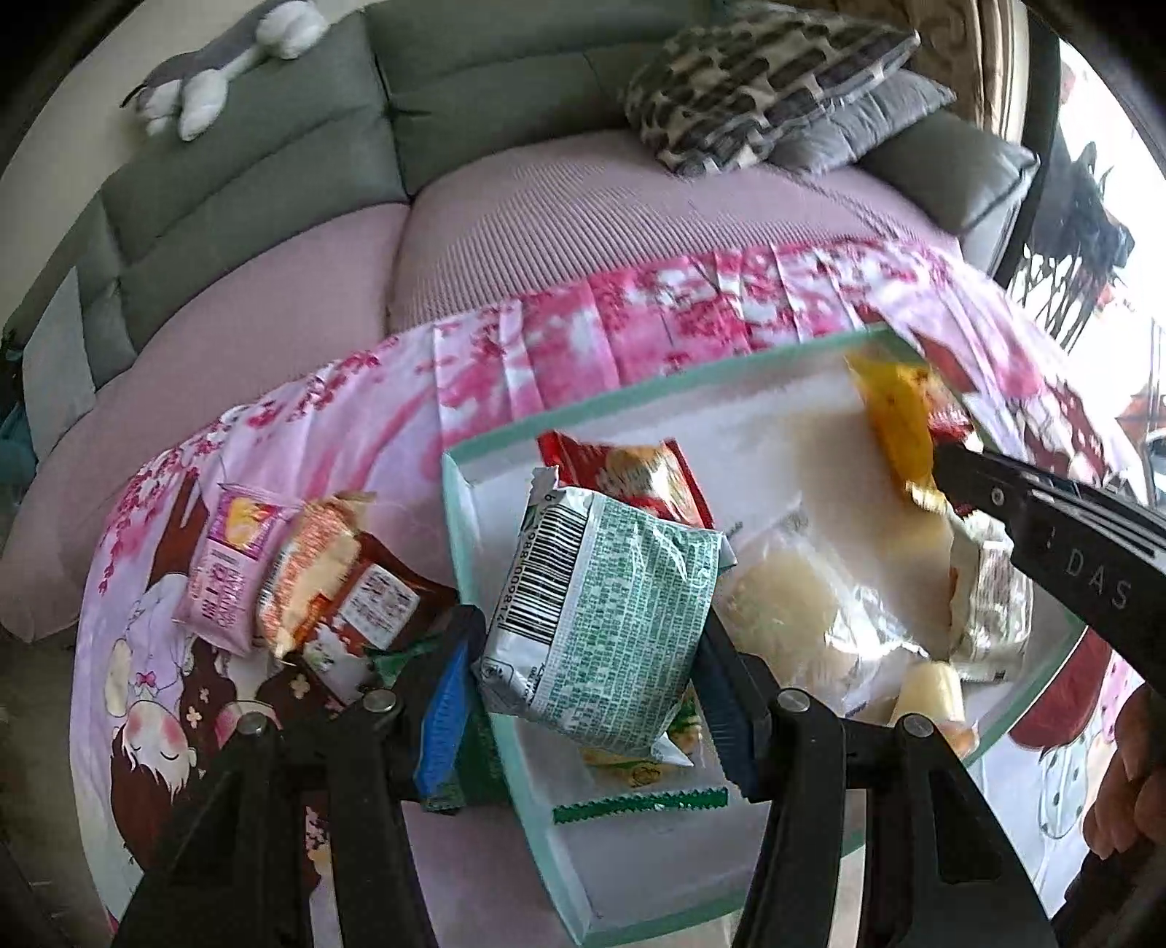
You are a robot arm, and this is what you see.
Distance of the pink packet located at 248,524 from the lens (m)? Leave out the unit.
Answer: 0.213
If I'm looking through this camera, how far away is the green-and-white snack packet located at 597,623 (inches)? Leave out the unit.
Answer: 3.9
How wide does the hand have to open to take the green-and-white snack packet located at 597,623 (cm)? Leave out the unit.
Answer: 4.8
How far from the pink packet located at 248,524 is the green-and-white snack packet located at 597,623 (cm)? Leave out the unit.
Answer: 23.1
